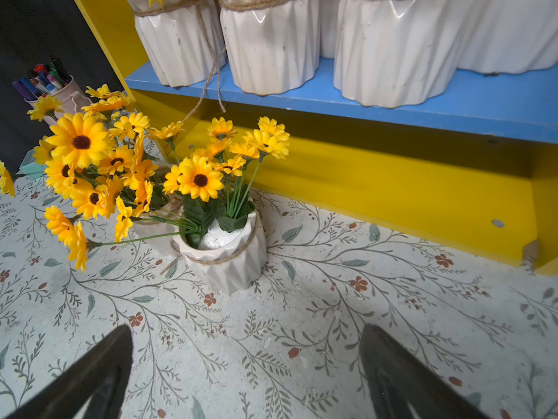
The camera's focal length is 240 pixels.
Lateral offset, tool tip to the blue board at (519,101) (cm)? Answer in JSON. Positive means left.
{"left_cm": -18.7}
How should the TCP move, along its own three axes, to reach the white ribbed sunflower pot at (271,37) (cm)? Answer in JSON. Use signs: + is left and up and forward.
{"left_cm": -1.5, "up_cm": 11.7, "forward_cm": 16.7}
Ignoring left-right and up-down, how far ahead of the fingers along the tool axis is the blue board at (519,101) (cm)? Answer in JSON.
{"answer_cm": 11.6}
